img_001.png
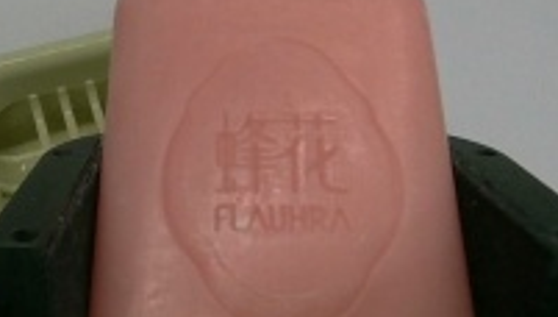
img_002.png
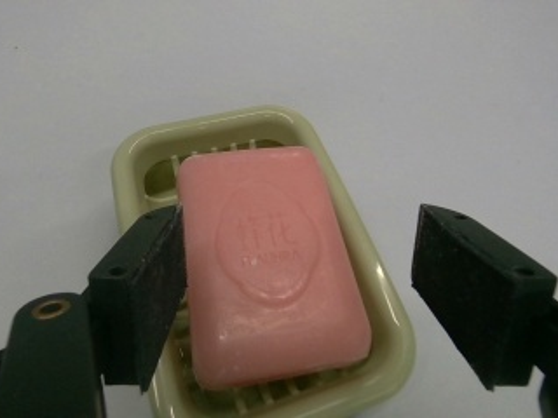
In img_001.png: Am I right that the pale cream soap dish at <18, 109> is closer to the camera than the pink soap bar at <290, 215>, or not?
nope
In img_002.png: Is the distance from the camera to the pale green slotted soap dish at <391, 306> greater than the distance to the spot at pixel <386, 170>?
nope
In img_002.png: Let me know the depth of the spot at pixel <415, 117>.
Along the camera's viewing axis, the spot at pixel <415, 117> is 0.217 m out.
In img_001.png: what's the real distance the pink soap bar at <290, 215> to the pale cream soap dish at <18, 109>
A straight line from the pink soap bar at <290, 215> to the pale cream soap dish at <18, 109> would be 0.125 m long.
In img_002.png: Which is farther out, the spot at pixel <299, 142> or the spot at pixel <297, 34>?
Between the spot at pixel <297, 34> and the spot at pixel <299, 142>, the one that lies farther from the camera is the spot at pixel <297, 34>.
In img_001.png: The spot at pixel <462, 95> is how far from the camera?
The distance from the camera to the spot at pixel <462, 95> is 0.228 m.
